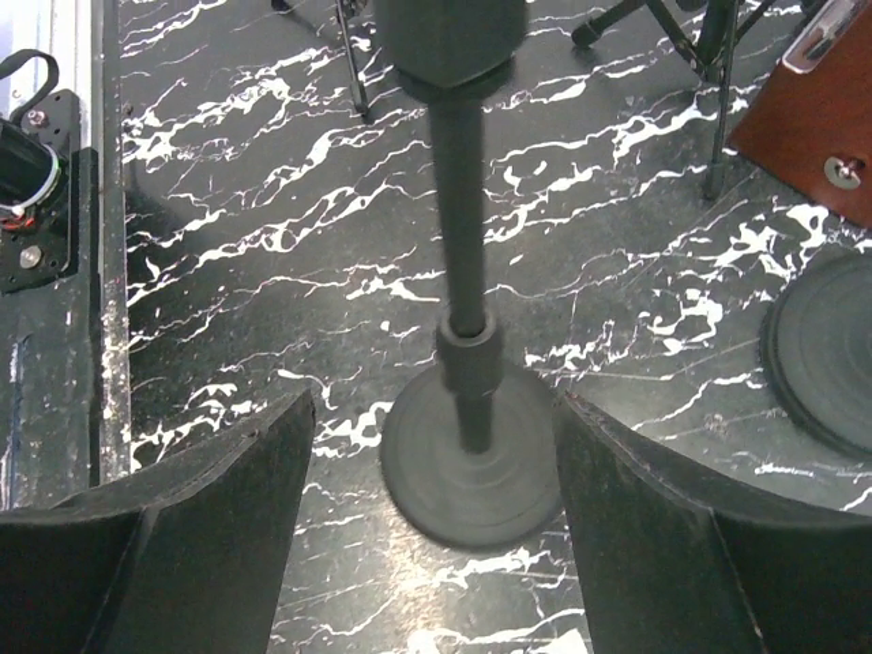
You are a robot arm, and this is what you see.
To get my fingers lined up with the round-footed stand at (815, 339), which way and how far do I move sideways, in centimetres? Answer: right: 19.9 centimetres
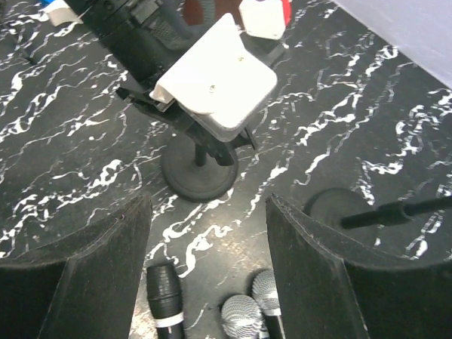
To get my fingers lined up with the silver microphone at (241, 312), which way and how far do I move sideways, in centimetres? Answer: right: 3.9 centimetres
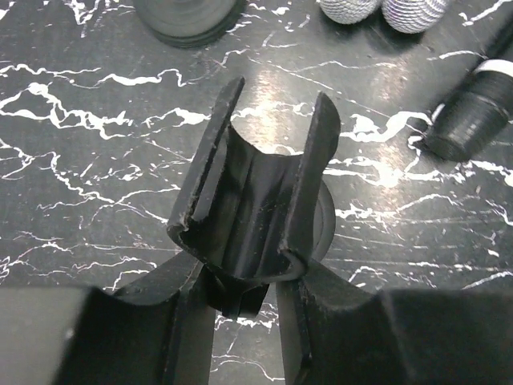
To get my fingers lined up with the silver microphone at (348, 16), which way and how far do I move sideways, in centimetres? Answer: right: 7.9 centimetres
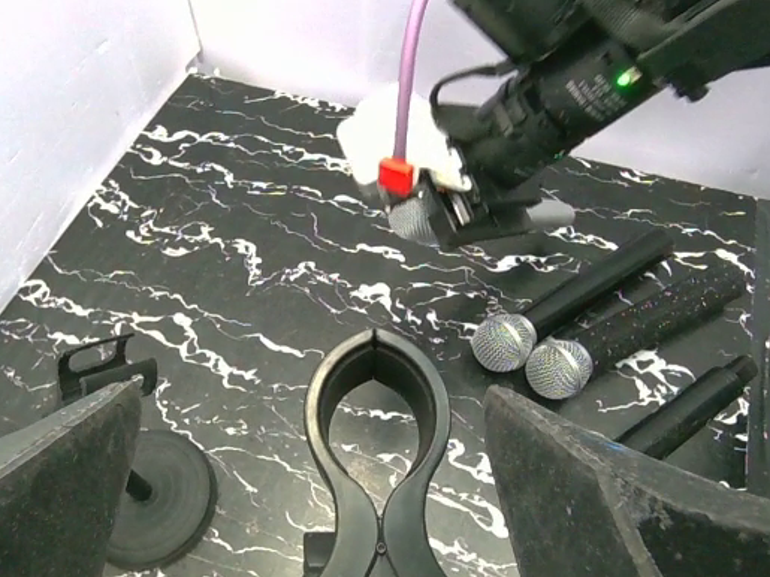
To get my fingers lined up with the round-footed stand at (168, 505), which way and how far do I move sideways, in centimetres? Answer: left: 12.0 centimetres
